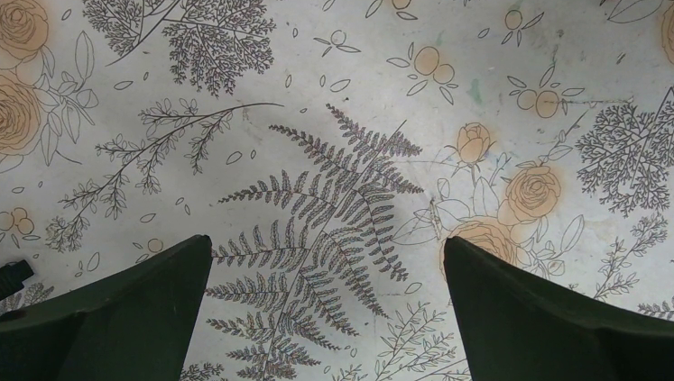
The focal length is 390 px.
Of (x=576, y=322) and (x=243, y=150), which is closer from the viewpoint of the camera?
(x=576, y=322)

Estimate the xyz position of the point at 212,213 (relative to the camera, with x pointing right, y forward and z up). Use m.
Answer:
(-0.060, 0.186, -0.011)

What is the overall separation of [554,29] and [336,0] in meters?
0.101

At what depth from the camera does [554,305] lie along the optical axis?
0.082 metres

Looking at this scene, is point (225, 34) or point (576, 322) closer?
point (576, 322)

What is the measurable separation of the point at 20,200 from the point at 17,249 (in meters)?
0.025

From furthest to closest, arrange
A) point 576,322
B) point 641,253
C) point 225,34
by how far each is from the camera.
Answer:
point 641,253 > point 225,34 > point 576,322

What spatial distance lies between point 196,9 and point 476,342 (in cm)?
17.3

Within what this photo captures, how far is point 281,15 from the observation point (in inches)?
6.77

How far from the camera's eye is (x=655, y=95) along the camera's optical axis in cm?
18.3

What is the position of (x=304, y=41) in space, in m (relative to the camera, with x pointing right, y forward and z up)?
(-0.015, 0.174, 0.067)

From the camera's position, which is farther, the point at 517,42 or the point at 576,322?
the point at 517,42

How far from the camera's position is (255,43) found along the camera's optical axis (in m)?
0.173

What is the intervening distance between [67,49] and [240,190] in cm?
9.9

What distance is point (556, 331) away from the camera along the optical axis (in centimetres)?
7.6

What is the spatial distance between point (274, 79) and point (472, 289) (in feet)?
0.398

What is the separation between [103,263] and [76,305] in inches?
4.90

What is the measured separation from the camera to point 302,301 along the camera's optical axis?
195 mm

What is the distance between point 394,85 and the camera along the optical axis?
0.179 metres

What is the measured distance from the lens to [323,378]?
0.203 metres

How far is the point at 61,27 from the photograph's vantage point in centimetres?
16.9

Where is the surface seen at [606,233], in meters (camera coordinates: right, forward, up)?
(0.136, 0.195, -0.022)

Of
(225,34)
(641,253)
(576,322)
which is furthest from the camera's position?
(641,253)
